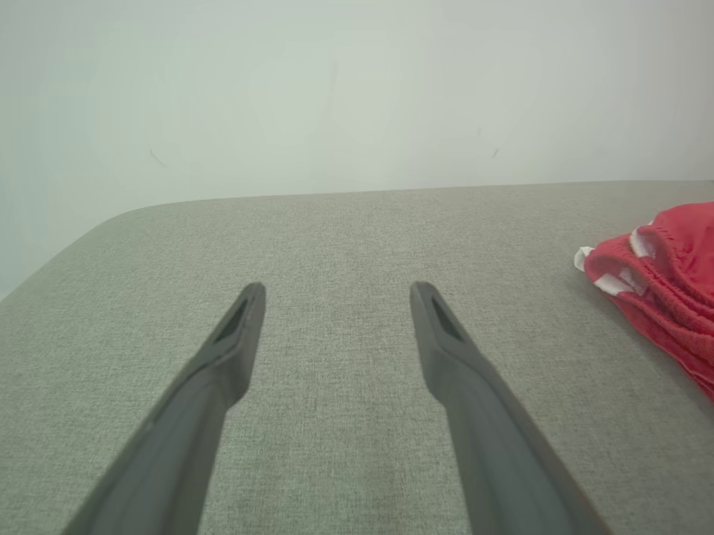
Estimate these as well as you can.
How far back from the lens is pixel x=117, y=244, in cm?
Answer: Seen from the camera, pixel x=117, y=244 lies at a depth of 38.0 cm.
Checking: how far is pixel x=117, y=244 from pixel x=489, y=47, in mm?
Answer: The estimated distance from pixel x=489, y=47 to pixel x=117, y=244 is 596 mm.
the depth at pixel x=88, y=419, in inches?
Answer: From the viewpoint of this photo, pixel x=88, y=419 is 7.7 in away.
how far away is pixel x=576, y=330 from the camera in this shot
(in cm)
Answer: The distance between the lens and pixel x=576, y=330 is 24.2 cm.
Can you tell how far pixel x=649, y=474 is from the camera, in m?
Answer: The range from the camera to pixel x=649, y=474 is 0.172 m.
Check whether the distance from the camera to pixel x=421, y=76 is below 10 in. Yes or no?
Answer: No
